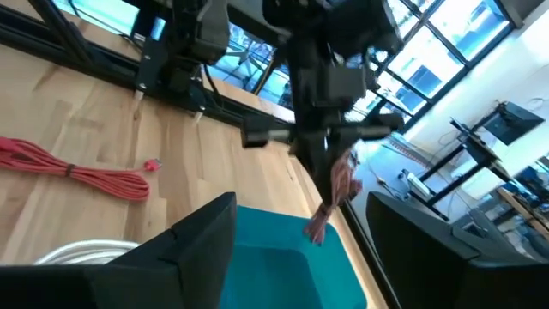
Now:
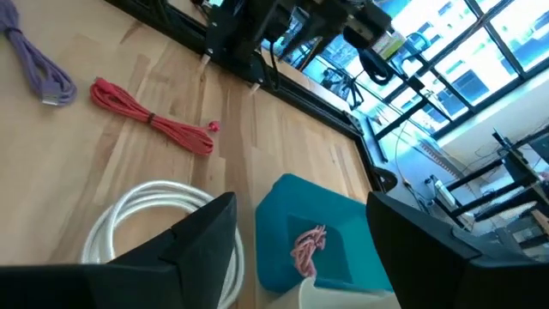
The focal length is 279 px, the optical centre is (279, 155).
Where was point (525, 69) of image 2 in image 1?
[468, 59]
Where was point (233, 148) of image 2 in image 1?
[176, 186]
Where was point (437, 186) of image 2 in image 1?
[410, 179]
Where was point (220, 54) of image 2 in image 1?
[154, 87]
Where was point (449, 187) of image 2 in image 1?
[421, 178]
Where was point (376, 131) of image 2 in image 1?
hidden
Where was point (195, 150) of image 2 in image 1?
[127, 197]
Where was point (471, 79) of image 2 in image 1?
[424, 73]
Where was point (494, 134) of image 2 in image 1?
[452, 122]
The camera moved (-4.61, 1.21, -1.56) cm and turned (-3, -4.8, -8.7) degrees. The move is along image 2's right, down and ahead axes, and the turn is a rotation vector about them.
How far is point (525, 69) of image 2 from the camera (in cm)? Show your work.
Match in image 1: (468, 59)
Lens distortion: small
Without the rotation = (468, 59) rotated by (3, 4.8, 8.7) degrees = (523, 70)
Parallax in x = 523 - 525 = -2 px, too small to triangulate
Depth by eye ≈ 397.1 cm
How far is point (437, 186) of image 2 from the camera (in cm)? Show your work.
Match in image 1: (410, 179)
Lens distortion: small
Without the rotation = (410, 179) rotated by (3, 4.8, 8.7) degrees = (435, 187)
Parallax in x = 435 - 437 = -2 px, too small to triangulate
Depth by eye ≈ 340.5 cm
